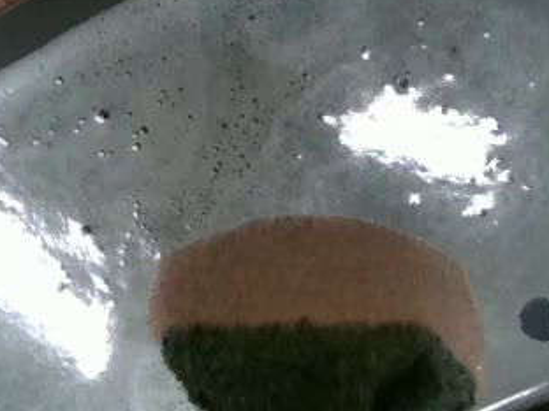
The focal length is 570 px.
(1) Tell me if the spot at pixel (57,192) is nearer to the camera than 21 cm.
Solution: Yes
(2) At what distance from the camera does the spot at pixel (405,202) appear? (in cm)
Solution: 16 cm
(3) Please report the distance between the lens and the spot at pixel (46,62). (in cm)
Solution: 15 cm
(4) Length of the straight line joining the spot at pixel (46,62) and the spot at pixel (544,86)? (in cm)
Solution: 13 cm
(5) What's the range from the camera to the spot at pixel (544,86)? (in cm)
Solution: 15 cm
